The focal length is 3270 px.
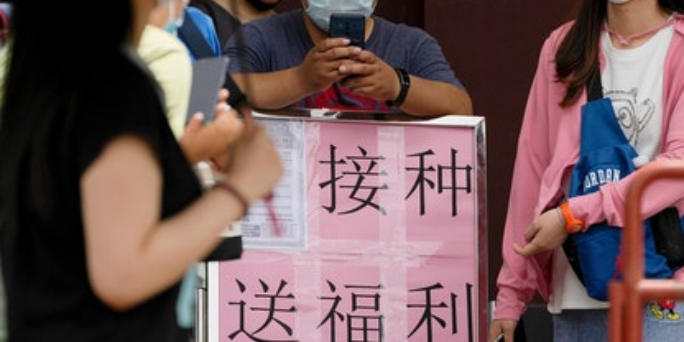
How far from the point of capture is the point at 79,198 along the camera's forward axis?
19.4 feet

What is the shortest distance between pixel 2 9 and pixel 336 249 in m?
2.19

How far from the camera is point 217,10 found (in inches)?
481

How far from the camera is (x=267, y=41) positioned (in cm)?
1136

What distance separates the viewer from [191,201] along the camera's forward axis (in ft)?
20.1

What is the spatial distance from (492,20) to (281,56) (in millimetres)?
4002

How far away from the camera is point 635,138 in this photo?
1030 centimetres

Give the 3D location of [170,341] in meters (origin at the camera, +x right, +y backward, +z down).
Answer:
(-0.32, -6.08, 0.32)

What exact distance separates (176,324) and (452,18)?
917cm

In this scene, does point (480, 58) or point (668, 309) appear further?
point (480, 58)

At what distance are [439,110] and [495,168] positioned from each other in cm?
426

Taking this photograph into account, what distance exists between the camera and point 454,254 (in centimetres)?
1105

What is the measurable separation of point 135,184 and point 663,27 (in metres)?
4.85

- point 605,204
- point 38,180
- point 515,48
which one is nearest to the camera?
point 38,180

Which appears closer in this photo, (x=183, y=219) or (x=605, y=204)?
(x=183, y=219)

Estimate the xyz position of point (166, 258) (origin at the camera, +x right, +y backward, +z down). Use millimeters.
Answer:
(-313, -5853, 157)

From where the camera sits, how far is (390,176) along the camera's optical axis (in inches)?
438

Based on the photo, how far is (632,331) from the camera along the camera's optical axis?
7.76 m

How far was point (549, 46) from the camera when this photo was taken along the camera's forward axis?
10751mm

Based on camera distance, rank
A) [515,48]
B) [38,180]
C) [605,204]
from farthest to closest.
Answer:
[515,48] → [605,204] → [38,180]

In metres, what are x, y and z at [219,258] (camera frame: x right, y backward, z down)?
(-0.31, -8.22, 0.22)

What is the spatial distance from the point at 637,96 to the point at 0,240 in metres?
4.50

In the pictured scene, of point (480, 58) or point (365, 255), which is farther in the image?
point (480, 58)
